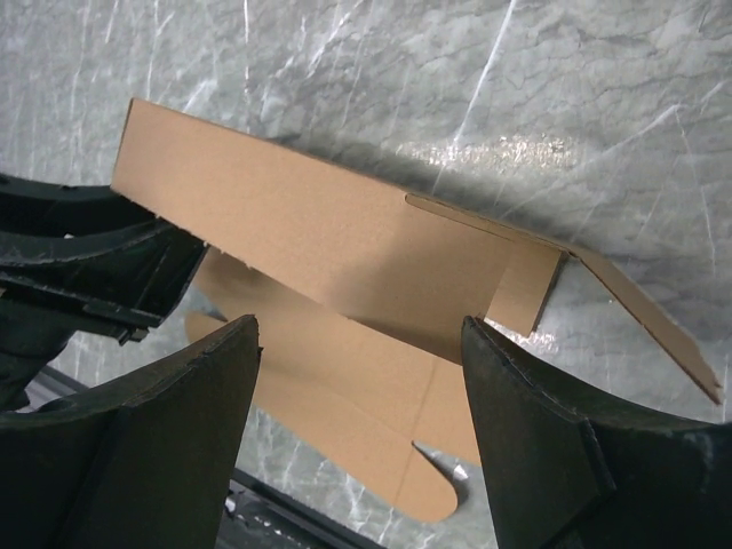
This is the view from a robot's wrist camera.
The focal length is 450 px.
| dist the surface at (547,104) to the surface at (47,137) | 549 mm. |
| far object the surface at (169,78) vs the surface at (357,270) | The surface at (169,78). |
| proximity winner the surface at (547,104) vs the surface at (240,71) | The surface at (547,104). |
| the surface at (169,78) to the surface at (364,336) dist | 267 mm. |
